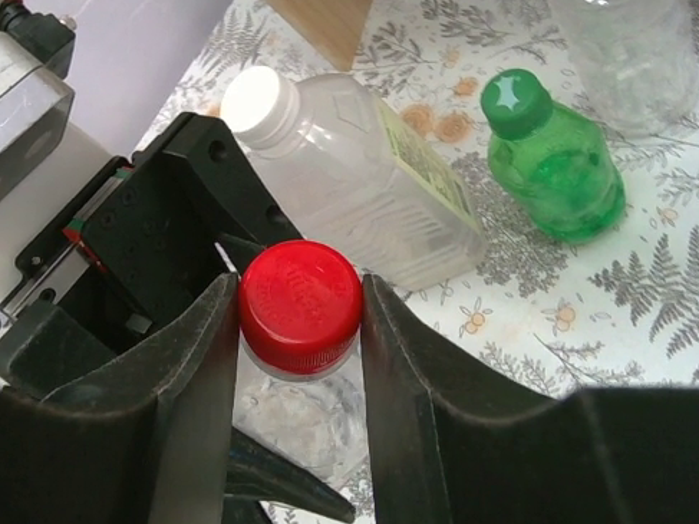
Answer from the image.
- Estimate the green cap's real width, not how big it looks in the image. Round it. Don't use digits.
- One inch.
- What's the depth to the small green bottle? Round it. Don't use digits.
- Twelve inches.
